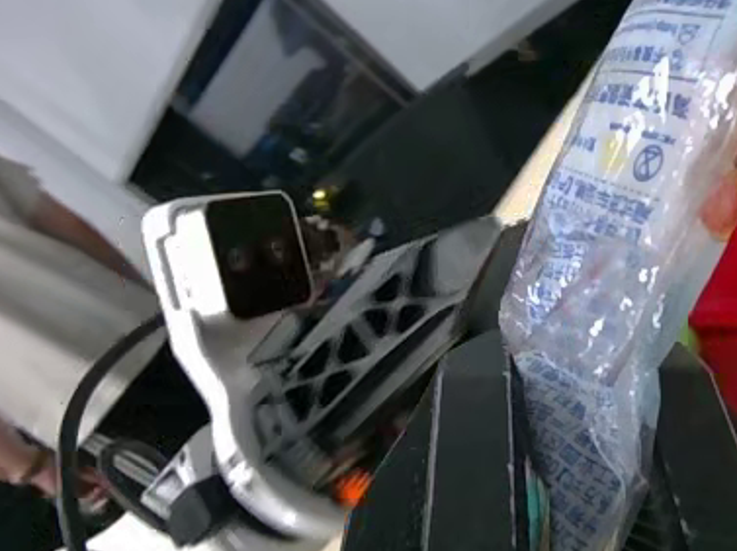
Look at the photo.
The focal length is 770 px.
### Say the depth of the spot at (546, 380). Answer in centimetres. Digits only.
7.2

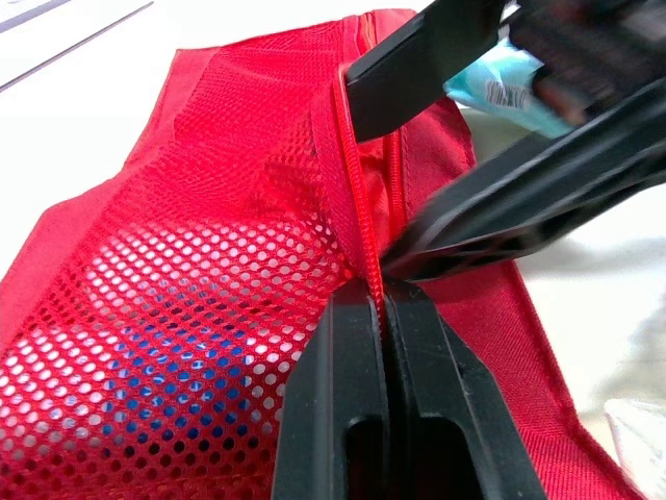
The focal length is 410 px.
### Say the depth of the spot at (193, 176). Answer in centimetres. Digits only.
15.6

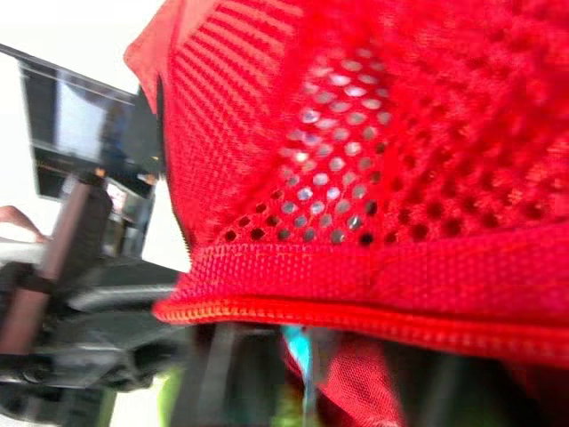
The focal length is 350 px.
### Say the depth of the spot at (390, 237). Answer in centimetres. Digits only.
6.0

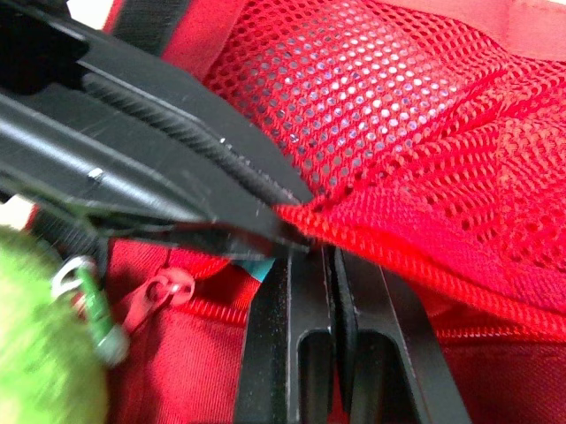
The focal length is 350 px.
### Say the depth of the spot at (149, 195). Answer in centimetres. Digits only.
6.2

